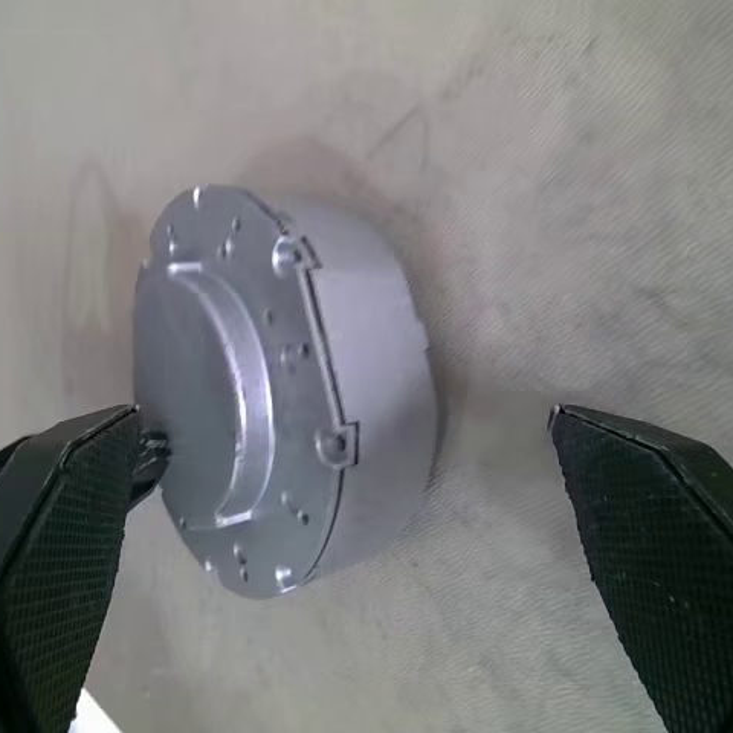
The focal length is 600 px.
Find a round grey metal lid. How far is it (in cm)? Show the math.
Location: (257, 342)
Edge pixels: (232, 188), (334, 566)
Size in the image = sqrt((334 - 232)^2 + (566 - 188)^2) = 392 px
Actual size ≈ 7.3 cm
Distance from the camera = focal length * actual size / size in the image = 600 * 7.3 / 392 = 11.2 cm
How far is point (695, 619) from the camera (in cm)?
6.6
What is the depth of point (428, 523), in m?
0.13
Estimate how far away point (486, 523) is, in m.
0.11
